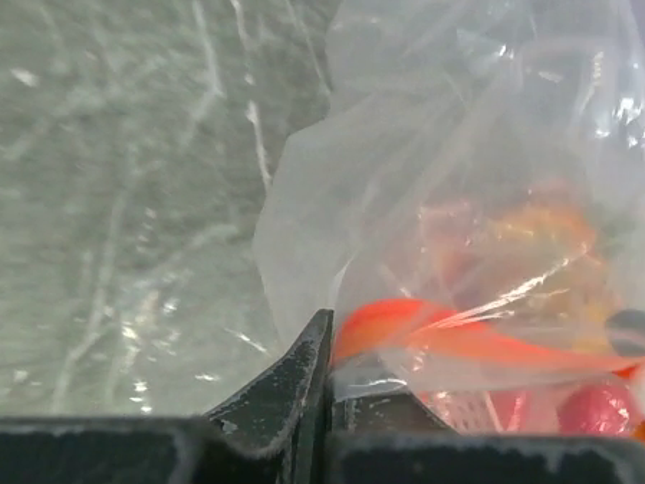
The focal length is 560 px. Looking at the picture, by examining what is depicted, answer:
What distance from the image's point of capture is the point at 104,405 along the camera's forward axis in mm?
387

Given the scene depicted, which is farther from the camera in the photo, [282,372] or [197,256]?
[197,256]

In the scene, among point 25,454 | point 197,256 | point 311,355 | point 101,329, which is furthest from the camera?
point 197,256

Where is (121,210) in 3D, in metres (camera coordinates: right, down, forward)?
(-0.151, -0.024, 0.437)

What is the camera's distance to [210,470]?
40 millimetres

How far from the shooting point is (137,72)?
0.481 metres

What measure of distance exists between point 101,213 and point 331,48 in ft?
0.955

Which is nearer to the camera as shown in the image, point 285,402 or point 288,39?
point 285,402

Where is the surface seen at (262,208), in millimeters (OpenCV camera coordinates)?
(-51, -28, 488)

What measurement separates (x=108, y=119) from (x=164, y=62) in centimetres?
7.7

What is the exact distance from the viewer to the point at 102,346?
0.399 meters

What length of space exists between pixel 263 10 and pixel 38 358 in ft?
1.240

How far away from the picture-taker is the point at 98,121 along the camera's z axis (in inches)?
17.80

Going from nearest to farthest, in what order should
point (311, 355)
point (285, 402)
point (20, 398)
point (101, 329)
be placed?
1. point (285, 402)
2. point (311, 355)
3. point (20, 398)
4. point (101, 329)

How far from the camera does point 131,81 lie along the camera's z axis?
47.6 cm

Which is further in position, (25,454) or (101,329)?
(101,329)

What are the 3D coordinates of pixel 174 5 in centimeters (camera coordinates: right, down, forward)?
(-13.2, -21.3, 52.0)

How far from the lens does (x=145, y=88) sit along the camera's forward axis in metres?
0.479

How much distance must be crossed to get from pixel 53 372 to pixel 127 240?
10.6 cm

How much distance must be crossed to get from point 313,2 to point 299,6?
21 millimetres

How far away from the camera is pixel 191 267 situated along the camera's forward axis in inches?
17.51

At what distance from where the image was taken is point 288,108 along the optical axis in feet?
1.760
